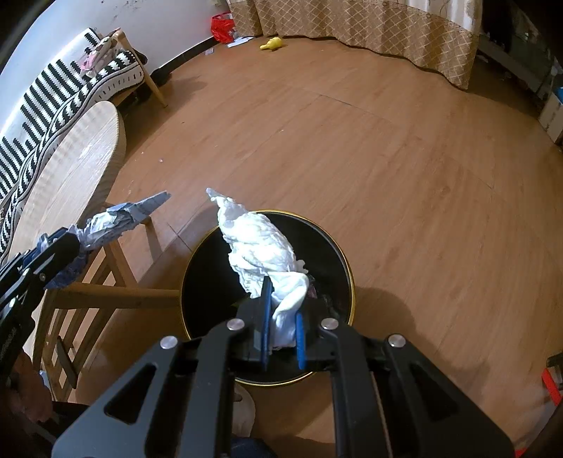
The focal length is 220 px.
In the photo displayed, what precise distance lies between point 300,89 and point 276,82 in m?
0.15

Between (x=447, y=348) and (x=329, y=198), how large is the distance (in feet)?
1.73

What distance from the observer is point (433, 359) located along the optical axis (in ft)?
1.19

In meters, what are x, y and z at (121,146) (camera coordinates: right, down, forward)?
(-0.172, -0.091, 0.171)

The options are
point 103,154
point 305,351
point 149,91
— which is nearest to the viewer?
point 305,351

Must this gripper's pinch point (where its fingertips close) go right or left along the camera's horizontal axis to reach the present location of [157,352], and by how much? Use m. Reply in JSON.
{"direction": "left", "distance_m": 0.042}

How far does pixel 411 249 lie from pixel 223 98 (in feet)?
3.43

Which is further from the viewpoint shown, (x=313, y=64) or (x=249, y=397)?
(x=313, y=64)

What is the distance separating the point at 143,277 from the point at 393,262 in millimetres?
749

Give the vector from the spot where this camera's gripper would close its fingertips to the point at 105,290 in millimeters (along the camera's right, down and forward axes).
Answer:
(-305, 66, 141)

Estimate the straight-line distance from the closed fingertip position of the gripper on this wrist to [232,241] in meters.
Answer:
0.04

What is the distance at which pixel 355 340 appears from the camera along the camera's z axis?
6.7cm

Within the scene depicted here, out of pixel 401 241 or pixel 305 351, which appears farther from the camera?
pixel 401 241

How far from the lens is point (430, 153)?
22.88 inches

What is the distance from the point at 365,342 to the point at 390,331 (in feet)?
1.50

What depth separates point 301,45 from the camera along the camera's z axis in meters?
1.08

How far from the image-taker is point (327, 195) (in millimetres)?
587

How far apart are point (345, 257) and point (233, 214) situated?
0.17 m

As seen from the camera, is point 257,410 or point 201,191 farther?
point 201,191

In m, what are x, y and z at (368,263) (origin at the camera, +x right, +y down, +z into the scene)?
(0.212, 0.078, 0.494)

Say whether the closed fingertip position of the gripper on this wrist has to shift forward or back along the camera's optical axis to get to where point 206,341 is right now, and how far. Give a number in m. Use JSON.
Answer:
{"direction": "back", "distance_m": 0.063}

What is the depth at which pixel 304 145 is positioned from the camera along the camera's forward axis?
0.68 meters

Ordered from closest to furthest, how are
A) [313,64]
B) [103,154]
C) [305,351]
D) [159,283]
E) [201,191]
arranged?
[305,351] < [103,154] < [159,283] < [201,191] < [313,64]

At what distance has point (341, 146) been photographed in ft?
2.12

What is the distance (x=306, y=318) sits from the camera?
0.08 m

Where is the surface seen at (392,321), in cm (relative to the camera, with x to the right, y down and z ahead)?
(25.8, 21.2, 42.9)

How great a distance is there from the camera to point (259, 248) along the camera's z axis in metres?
0.12
